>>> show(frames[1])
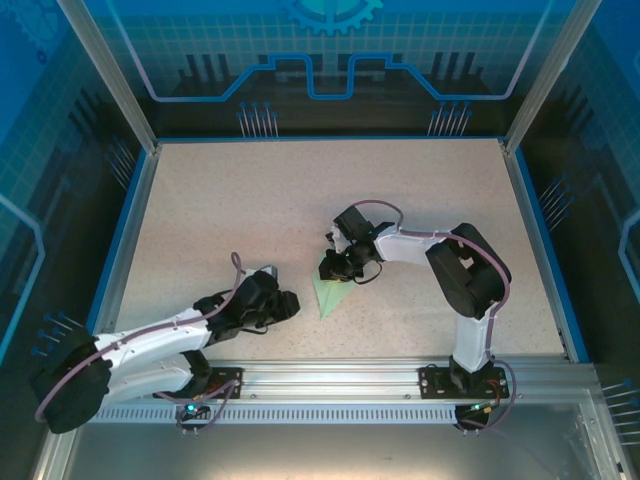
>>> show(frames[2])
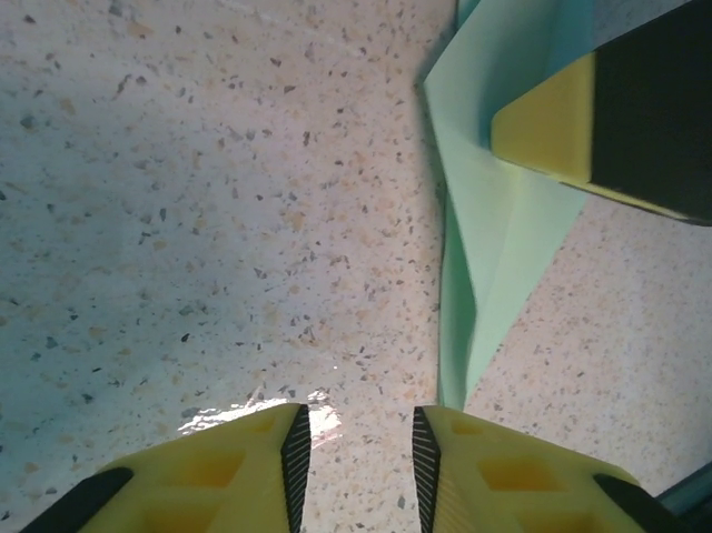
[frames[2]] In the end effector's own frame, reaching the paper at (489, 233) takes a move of 5 cm to the right, 0 cm up and 10 cm forward.
